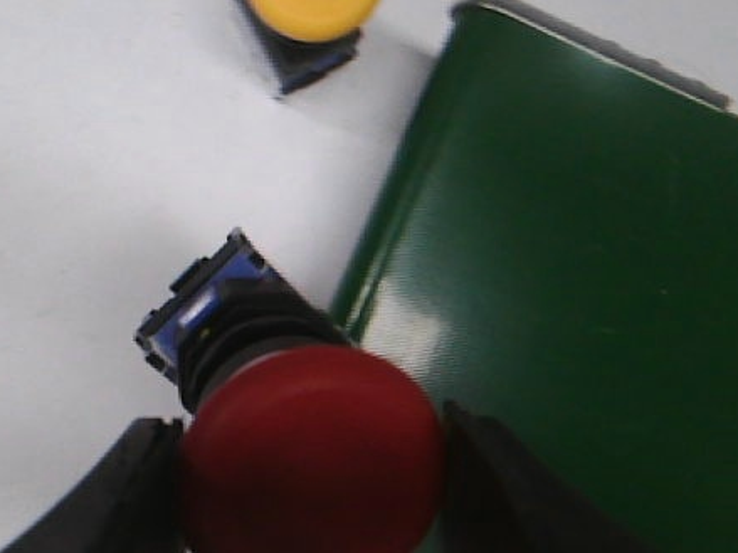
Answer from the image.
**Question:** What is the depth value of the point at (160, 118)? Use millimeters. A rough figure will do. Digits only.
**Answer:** 284

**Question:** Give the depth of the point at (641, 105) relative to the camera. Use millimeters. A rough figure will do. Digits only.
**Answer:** 239

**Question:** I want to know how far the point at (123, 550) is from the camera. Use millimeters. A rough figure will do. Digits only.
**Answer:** 86

